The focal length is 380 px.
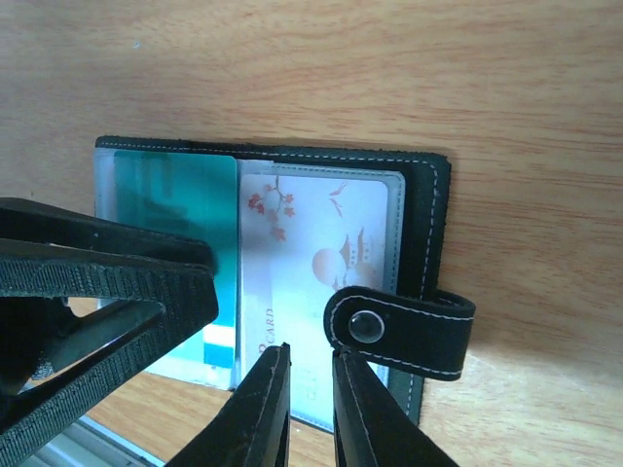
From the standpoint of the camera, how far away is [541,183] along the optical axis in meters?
0.103

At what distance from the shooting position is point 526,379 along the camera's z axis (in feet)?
0.369

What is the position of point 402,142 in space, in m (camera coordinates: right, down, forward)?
(0.029, -0.027, 0.118)

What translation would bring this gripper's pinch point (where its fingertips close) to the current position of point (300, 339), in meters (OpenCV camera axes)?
(-0.004, 0.005, 0.041)

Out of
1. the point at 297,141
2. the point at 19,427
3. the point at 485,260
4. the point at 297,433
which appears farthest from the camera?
the point at 297,433

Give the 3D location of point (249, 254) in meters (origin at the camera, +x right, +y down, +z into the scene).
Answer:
(-0.021, 0.009, 0.139)

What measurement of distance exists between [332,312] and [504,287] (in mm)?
52

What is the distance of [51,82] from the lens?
18.9 cm

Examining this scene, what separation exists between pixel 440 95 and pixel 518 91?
0.020 m

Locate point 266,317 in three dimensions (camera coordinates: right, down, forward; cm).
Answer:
(-1.6, 3.2, 14.1)

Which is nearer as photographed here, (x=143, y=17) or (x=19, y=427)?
(x=19, y=427)

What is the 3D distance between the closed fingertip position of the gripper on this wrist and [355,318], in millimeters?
18

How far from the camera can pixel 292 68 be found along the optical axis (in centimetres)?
13.0

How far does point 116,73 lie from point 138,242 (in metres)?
0.082

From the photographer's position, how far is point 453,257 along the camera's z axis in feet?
0.381

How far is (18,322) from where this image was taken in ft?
0.442

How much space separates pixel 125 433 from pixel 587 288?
227mm

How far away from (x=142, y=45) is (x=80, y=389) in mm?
134

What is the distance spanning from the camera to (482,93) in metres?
0.106

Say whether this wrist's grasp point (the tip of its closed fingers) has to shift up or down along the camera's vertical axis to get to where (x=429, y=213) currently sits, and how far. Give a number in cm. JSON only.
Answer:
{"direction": "up", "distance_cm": 3.9}

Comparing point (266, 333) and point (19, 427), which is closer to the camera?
point (19, 427)

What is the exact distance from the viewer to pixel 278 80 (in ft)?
0.436

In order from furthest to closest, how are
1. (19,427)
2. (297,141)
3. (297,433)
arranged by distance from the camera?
(297,433), (297,141), (19,427)

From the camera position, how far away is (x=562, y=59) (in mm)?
96

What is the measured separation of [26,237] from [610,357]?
7.25 inches

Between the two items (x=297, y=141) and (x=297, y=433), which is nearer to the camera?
(x=297, y=141)

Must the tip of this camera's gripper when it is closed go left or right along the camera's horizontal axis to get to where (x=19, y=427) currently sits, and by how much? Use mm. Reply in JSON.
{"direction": "left", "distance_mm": 69}
